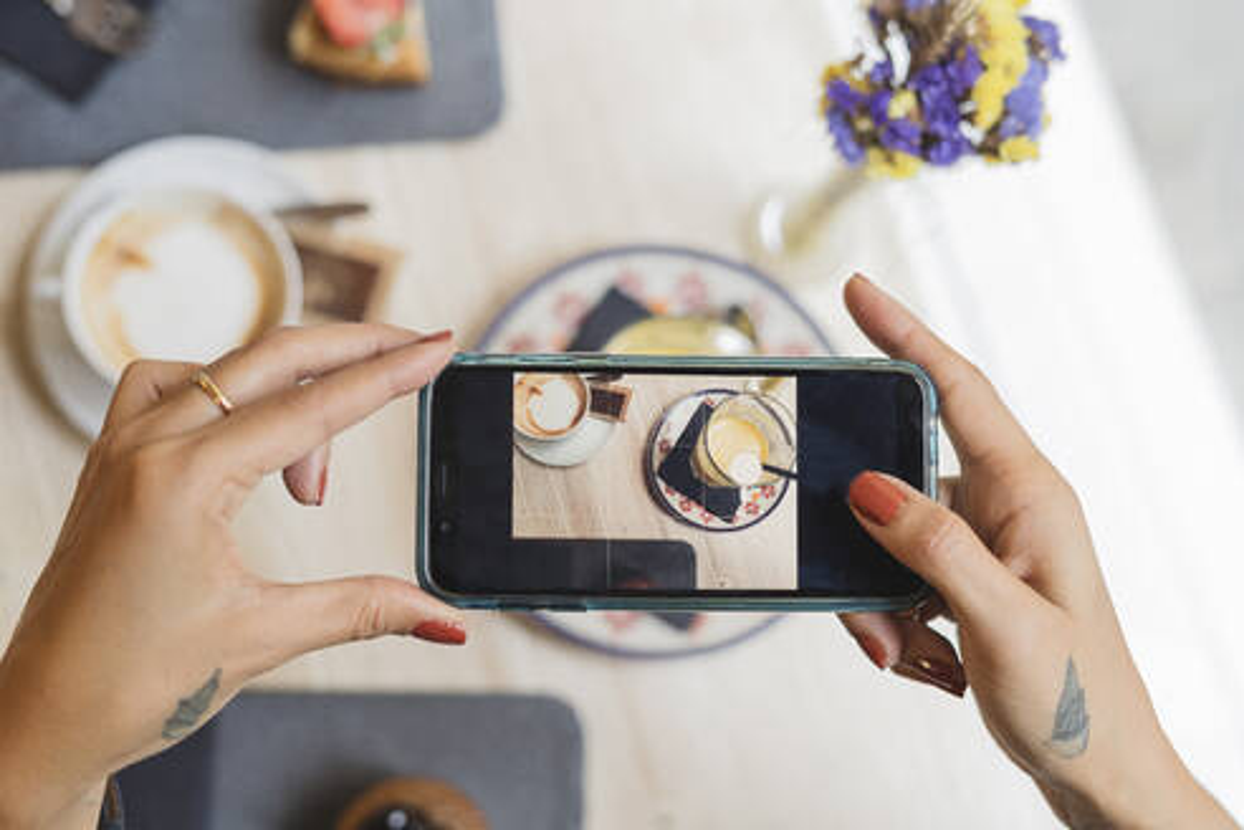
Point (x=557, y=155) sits 514 millimetres from the camera.
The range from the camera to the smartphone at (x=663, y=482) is 395 millimetres.
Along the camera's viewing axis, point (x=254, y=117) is 506 millimetres out.
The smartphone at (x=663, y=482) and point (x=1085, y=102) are 281 millimetres apart.
